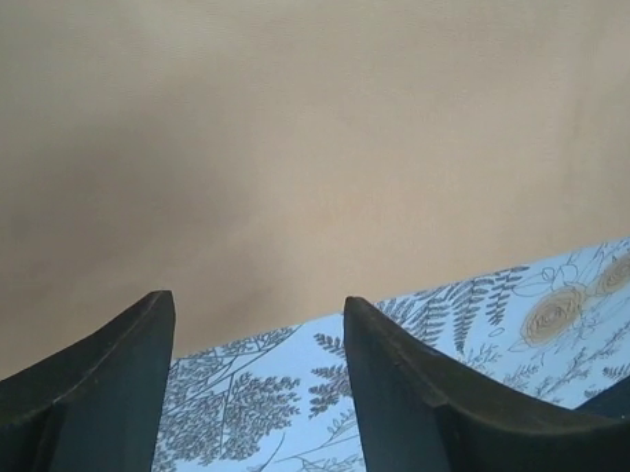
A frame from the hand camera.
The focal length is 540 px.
What's the z-distance of the spot at (79, 26) from the camera?
=> 0.127 meters from the camera.
distance camera the spot at (37, 157)
=> 0.139 meters, roughly.
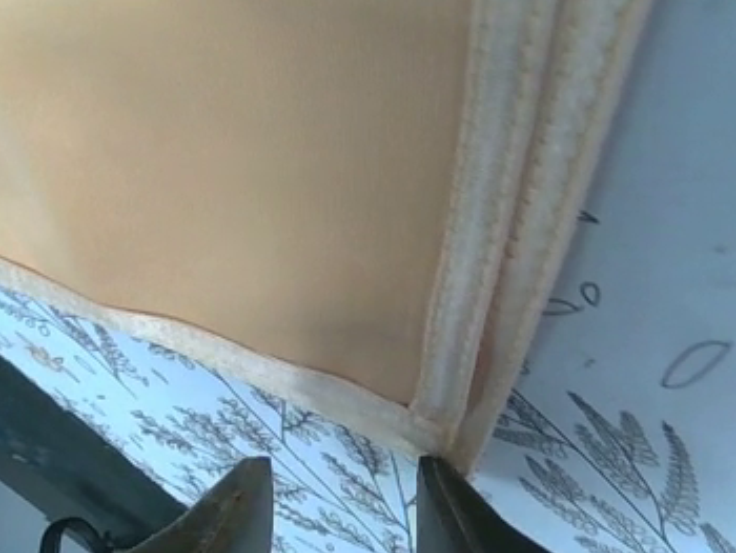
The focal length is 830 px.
What's the z-distance of the spot at (32, 129) from the camera?
=> 0.134 meters from the camera.
distance camera the spot at (219, 514)
=> 0.107 meters, roughly.
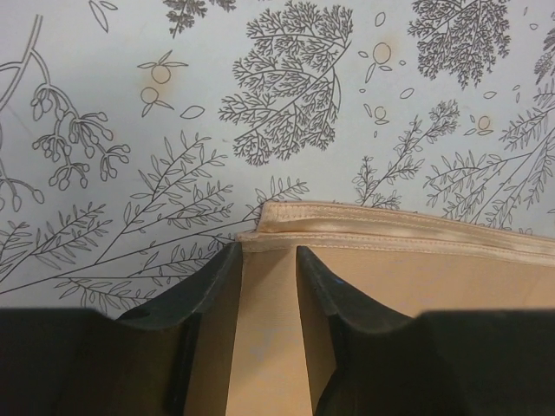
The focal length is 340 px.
What's the z-distance of the spot at (72, 286) from the camera?
=> 0.136 meters from the camera.
distance camera the spot at (210, 329)
=> 0.078 meters, roughly.
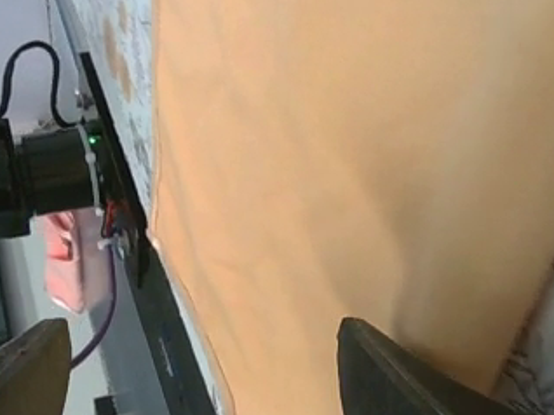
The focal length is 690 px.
What's the z-distance of the spot at (300, 234) from the camera?
=> 0.204 meters from the camera.
distance camera the spot at (39, 299)
=> 2.585 meters, roughly.
